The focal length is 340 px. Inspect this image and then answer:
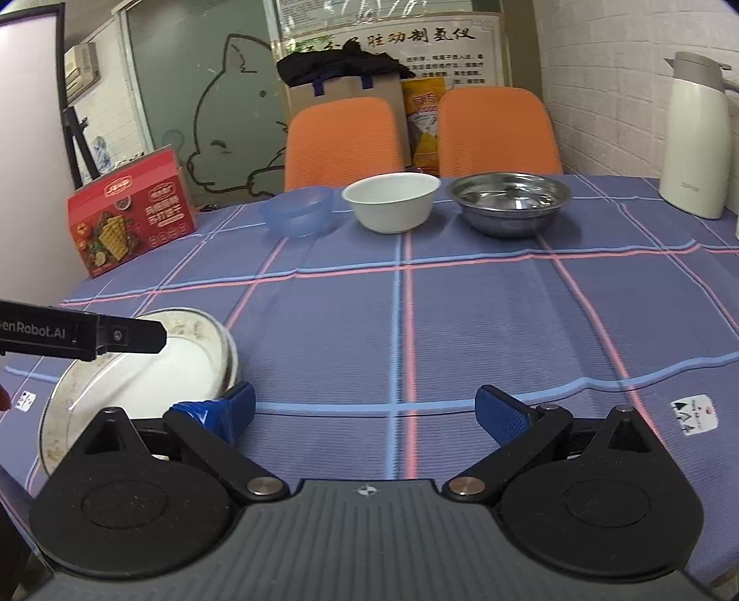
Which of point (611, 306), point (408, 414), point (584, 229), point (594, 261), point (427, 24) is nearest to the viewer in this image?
point (408, 414)

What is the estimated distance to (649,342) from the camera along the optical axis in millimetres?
191

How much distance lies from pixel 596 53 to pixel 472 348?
101.3cm

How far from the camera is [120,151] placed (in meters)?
1.476

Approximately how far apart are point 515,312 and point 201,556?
0.255m

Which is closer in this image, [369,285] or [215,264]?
[369,285]

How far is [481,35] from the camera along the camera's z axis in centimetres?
101.5

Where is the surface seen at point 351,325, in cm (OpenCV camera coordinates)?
(-1.3, 1.9, 26.9)

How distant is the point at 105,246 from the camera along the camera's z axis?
467 millimetres

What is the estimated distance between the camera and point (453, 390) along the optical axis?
201mm

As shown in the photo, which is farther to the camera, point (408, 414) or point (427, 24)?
point (427, 24)

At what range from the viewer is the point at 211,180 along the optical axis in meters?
1.565

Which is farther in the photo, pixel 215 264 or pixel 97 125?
pixel 97 125

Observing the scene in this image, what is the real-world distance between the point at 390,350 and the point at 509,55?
1424 mm

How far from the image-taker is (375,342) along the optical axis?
0.816 feet

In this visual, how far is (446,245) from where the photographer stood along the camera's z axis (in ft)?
1.157

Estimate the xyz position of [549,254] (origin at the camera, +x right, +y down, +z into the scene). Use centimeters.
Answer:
(18.0, -4.6, 30.9)

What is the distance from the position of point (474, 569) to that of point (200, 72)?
72.23 inches

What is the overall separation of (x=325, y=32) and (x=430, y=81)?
484 millimetres

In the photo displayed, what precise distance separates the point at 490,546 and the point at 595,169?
114.6 cm

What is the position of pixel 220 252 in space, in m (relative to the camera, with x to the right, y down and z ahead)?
(-0.203, -0.067, 0.438)

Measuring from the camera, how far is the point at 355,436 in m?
0.186

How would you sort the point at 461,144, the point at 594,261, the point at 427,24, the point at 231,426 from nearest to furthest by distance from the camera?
the point at 231,426, the point at 594,261, the point at 461,144, the point at 427,24
